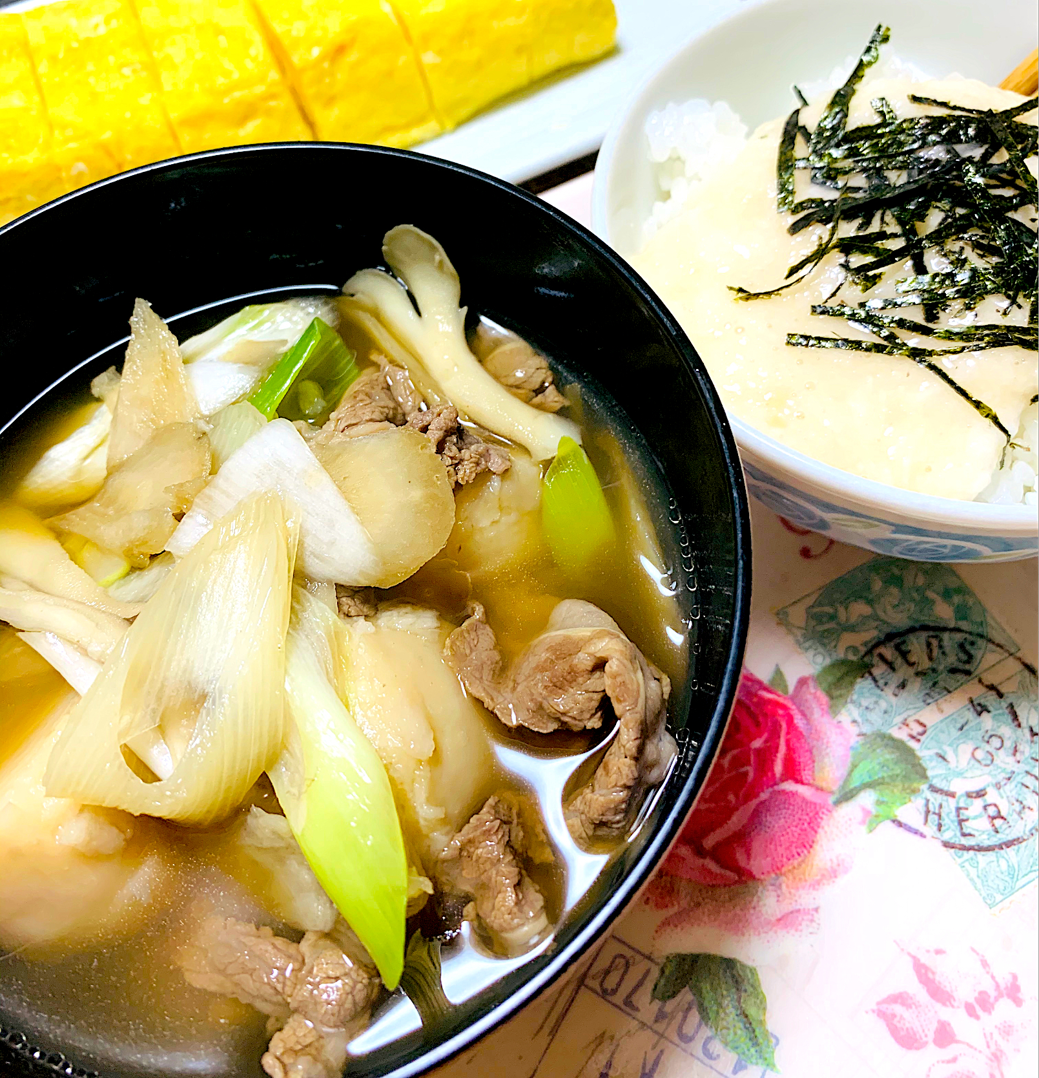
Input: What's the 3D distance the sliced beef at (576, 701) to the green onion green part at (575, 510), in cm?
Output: 3.3 cm
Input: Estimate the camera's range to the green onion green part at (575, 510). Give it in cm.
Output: 20.4 cm
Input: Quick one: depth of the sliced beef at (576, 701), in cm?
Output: 18.5 cm
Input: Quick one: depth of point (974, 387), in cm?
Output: 21.6 cm
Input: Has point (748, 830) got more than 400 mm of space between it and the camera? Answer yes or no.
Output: no
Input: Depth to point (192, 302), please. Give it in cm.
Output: 22.6 cm
